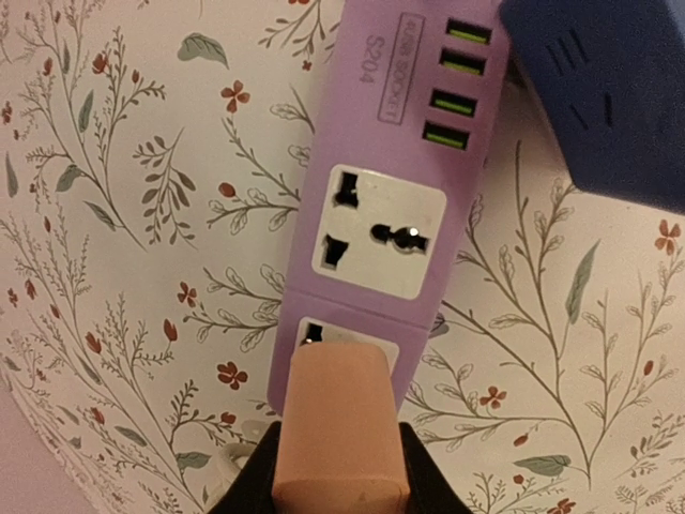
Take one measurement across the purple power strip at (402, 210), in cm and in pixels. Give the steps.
Actual size ≈ 4.7 cm
Opposite edges: (304, 187), (464, 225)
Size in pixels = √((464 − 304)² + (225 − 187)²) = 164 px
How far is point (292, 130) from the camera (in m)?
0.132
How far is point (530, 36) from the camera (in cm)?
7.1
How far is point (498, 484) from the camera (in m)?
0.155
